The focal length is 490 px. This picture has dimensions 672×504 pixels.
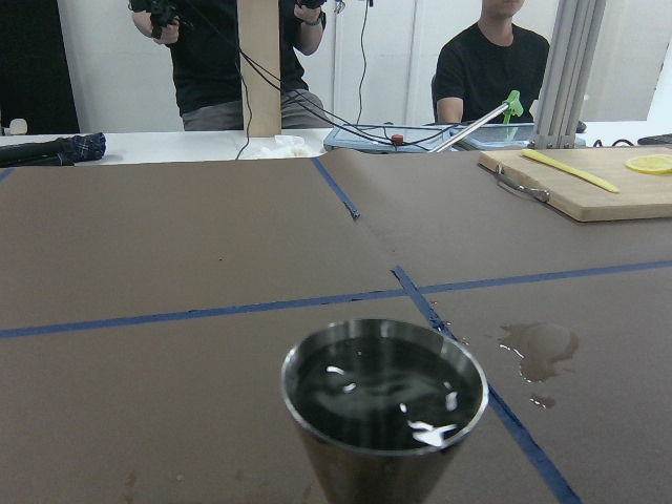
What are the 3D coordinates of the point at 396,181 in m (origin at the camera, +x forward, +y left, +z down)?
(0.637, -0.078, -0.096)

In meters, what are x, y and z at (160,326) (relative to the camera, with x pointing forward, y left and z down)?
(0.332, 0.120, 0.048)

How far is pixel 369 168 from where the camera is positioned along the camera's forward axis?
2.240ft

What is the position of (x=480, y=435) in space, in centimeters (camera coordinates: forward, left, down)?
(25.4, -7.5, 9.4)

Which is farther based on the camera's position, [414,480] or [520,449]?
[520,449]

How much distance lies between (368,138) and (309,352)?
1054mm

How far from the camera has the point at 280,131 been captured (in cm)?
129.0

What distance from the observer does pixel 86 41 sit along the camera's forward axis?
7.049ft

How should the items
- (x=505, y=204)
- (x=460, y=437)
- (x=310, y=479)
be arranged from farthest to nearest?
(x=505, y=204) → (x=310, y=479) → (x=460, y=437)

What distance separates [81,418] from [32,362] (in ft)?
0.218

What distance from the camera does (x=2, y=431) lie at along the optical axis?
0.809ft

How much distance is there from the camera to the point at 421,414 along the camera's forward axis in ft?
0.442

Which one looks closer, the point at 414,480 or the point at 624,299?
the point at 414,480

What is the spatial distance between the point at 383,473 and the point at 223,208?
44.9 cm

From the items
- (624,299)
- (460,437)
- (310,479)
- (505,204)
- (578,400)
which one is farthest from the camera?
(505,204)

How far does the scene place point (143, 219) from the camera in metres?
0.498

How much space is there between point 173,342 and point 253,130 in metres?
1.035

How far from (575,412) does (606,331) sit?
0.097 metres

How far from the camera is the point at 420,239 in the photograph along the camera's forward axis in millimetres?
472

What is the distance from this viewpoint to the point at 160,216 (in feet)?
1.665

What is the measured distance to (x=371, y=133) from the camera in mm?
1216

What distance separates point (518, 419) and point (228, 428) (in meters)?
0.155
